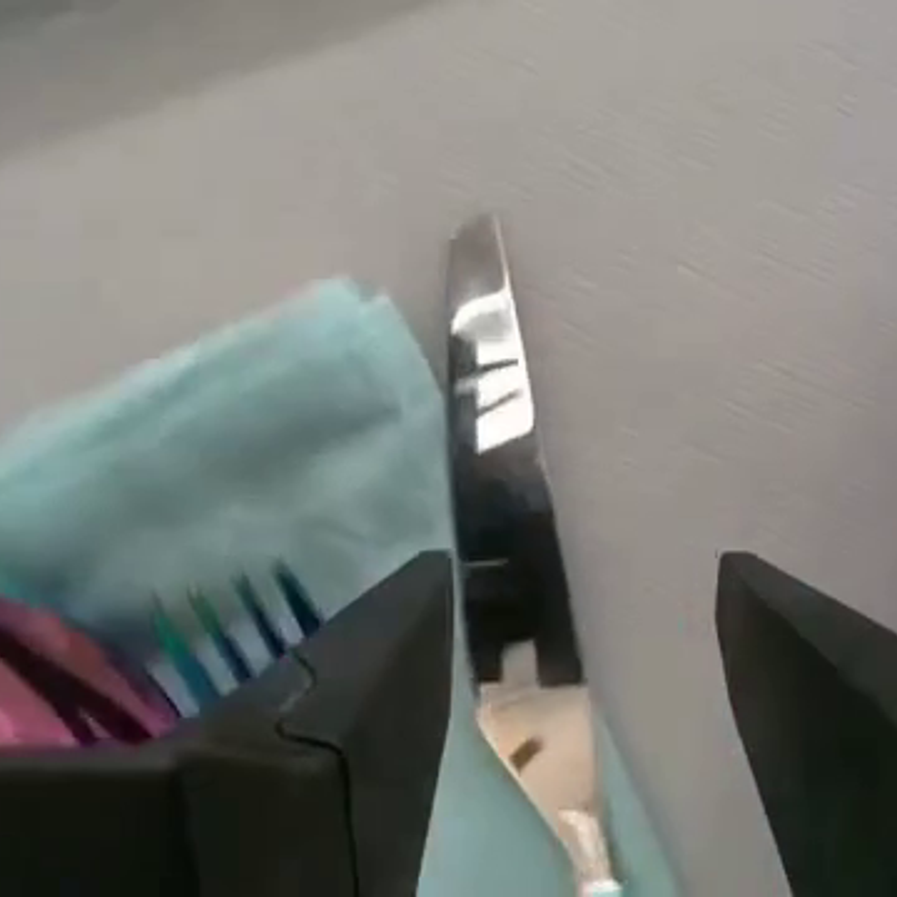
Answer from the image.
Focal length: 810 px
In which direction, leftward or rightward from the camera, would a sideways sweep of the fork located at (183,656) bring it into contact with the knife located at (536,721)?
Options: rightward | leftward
rightward
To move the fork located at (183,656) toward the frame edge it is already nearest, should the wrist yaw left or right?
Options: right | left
right
